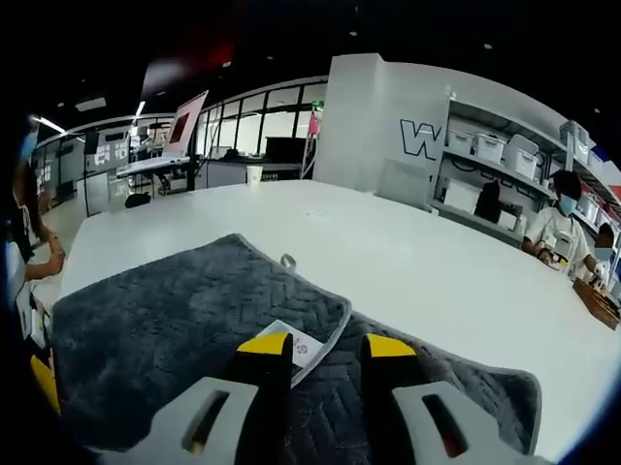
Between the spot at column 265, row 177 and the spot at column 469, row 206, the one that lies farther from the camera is the spot at column 265, row 177.
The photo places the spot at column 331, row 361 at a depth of 0.15 m.
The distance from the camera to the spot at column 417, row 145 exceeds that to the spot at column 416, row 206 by 0.42 m.
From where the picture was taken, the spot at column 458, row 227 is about 0.75 m away.
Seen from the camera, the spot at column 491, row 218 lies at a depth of 1.64 m.
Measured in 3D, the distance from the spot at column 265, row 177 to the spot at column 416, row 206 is 1.78 m.
